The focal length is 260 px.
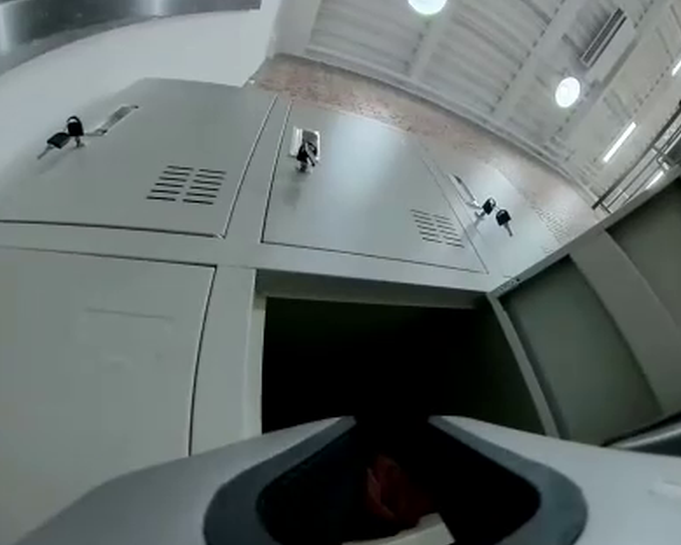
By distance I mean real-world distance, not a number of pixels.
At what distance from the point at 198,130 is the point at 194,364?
1.032ft

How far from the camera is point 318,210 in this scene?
0.899 ft

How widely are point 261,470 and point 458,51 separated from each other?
4160 millimetres

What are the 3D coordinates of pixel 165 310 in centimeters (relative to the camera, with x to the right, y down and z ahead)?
(-11.8, 2.4, 16.4)

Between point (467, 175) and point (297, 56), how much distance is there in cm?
336.0

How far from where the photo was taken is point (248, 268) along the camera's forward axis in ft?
0.671

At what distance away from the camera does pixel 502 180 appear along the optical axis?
0.590m

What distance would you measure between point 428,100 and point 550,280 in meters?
3.932

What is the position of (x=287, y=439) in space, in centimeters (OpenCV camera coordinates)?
(-2.1, 6.1, 8.7)

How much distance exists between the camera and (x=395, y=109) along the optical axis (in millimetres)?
2308

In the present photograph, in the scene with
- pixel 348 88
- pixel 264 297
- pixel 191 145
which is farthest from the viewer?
pixel 348 88

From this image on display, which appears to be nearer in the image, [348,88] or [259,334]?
[259,334]

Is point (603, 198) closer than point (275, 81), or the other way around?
point (275, 81)

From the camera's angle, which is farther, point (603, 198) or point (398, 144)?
point (603, 198)

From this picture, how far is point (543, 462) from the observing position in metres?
0.042

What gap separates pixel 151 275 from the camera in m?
0.176

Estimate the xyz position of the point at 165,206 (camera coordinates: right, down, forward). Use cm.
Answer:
(-15.9, -5.9, 22.0)

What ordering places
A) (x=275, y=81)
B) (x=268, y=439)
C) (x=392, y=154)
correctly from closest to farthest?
(x=268, y=439), (x=392, y=154), (x=275, y=81)

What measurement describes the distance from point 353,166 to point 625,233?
34.2cm

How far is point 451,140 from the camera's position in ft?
7.401

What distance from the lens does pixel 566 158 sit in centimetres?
356.7

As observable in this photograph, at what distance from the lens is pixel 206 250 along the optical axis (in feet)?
0.667

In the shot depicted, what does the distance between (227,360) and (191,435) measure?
0.048 meters
